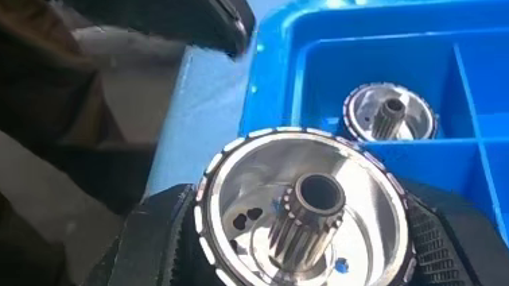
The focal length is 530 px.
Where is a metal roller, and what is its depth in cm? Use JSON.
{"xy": [380, 112], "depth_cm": 17.4}
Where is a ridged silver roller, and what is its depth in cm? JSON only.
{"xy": [303, 255], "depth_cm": 8.0}
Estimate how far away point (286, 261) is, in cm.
8.1
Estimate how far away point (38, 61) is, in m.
0.72
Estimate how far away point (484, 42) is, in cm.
17.9
